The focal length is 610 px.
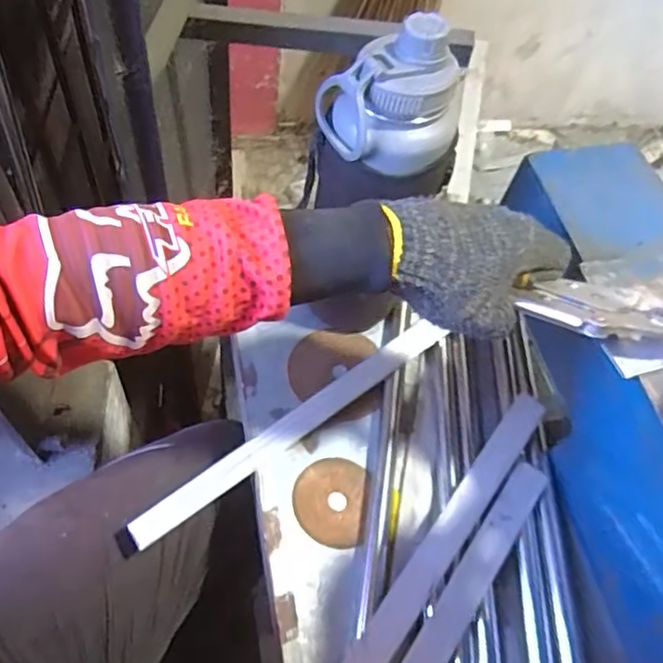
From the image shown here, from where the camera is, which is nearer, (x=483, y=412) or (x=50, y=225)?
(x=50, y=225)

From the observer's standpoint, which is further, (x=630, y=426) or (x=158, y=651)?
(x=158, y=651)

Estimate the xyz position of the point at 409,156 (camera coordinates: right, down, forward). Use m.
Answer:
(0.050, -0.123, 0.433)

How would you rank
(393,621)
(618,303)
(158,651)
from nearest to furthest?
(618,303)
(393,621)
(158,651)

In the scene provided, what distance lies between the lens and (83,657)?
1.581ft

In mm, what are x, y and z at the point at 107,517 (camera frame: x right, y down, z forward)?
(-206, 167, 539)

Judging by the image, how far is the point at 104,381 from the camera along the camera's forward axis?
0.73 metres

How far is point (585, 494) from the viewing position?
529 mm

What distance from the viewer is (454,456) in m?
0.55

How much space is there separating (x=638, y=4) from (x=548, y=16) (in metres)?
0.17

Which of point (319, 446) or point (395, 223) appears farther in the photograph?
point (319, 446)

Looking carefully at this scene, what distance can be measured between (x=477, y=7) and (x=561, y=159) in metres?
0.91

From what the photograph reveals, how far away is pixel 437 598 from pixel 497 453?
126 mm

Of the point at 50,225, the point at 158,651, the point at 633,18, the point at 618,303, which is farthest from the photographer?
the point at 633,18

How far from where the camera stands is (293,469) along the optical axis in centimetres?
54.5

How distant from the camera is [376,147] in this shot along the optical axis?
0.43 metres

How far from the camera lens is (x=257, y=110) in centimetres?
139.4

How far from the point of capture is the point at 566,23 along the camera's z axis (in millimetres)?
1352

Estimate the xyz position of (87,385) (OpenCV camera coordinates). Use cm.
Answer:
(-29.8, 6.5, 70.8)

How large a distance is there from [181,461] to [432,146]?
37.7cm

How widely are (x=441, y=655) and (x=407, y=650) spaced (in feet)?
0.09

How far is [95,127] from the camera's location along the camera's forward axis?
78.4 centimetres

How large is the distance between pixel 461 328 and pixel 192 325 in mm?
165
